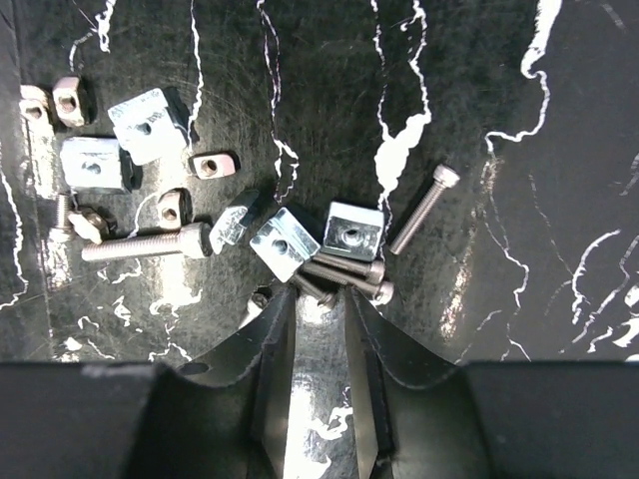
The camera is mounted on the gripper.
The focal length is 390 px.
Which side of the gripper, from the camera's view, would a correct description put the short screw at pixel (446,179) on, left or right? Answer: right
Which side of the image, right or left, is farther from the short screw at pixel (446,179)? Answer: left
